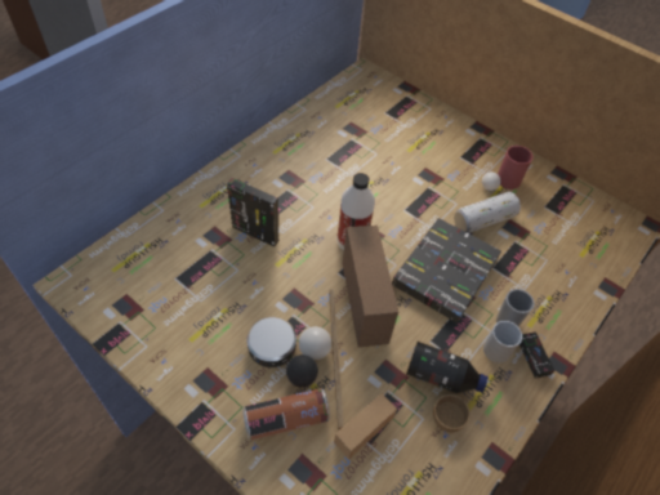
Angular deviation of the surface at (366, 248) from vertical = 90°
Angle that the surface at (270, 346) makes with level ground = 0°
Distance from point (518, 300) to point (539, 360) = 110 mm
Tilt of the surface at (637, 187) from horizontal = 90°
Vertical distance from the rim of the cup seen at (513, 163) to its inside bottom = 77 mm
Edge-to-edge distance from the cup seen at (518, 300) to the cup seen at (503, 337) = 16 mm
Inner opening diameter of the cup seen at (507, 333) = 47 mm
